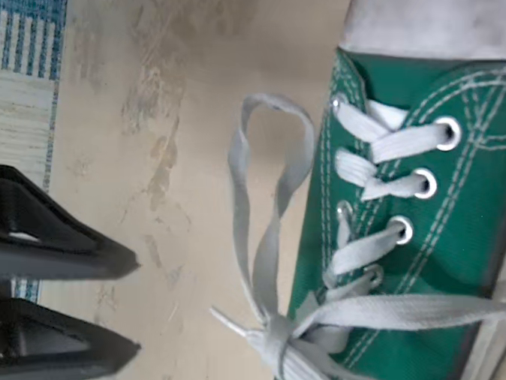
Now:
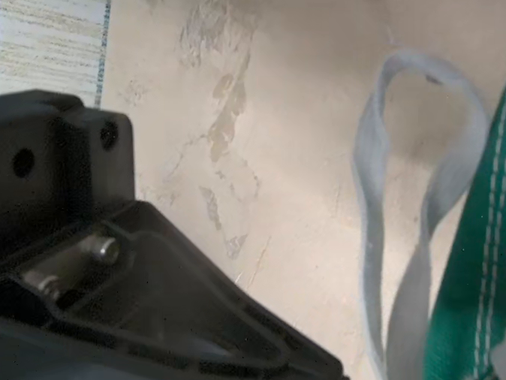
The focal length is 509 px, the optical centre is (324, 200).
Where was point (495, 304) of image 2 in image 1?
[330, 246]
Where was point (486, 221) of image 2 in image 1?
[321, 194]
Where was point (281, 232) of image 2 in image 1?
[209, 256]
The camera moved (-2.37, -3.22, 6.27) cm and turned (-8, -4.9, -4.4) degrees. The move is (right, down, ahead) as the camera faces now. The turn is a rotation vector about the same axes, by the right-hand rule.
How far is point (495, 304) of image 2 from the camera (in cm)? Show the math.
In image 1: (330, 246)
Lens distortion: small, but non-square pixels can throw off triangulation
Estimated depth ≈ 12.2 cm
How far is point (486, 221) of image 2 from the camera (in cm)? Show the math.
In image 1: (321, 194)
Lens distortion: small
With the camera's turn undone = (321, 194) rotated by (8, 4.9, 4.4) degrees = (368, 124)
Parallax in x = 368 - 486 = -118 px
Pixels from centre = 368 - 324 = 44 px
Depth = (focal length × move right - pixels from centre × move ahead) / parallax = (509 × (-2.37) - 44 × 6.27) / (-118) = (-1206.33 - 275.88) / (-118) = -1482.21 / (-118) = 12.6 cm
